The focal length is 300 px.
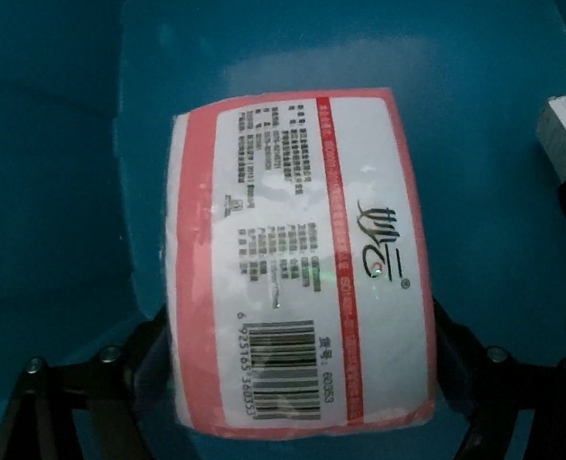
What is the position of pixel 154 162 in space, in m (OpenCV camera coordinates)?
(-0.079, -0.040, 0.167)

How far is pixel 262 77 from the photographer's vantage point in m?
0.151

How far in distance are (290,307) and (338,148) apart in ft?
0.163

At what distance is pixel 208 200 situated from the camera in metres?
0.090

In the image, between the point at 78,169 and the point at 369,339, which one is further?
the point at 78,169

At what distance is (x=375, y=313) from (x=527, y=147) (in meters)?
0.152

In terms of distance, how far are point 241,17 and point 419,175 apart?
14.3cm

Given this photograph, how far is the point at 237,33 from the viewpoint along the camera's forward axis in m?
0.150

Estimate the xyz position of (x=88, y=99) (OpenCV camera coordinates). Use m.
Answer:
(-0.119, -0.075, 0.139)

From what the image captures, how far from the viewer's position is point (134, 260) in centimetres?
17.5

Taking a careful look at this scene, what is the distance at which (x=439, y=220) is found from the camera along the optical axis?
5.80 inches

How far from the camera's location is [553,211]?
0.431ft

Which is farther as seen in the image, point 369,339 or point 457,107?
point 457,107

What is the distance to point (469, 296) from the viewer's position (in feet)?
0.488

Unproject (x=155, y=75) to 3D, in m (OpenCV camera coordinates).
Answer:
(-0.084, -0.097, 0.161)

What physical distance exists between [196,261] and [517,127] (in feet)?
0.610

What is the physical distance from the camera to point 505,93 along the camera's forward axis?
0.422 ft

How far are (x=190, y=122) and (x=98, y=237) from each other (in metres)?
0.099

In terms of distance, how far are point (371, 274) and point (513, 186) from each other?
12.9cm

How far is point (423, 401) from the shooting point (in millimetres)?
72

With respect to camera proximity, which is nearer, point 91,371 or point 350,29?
point 91,371
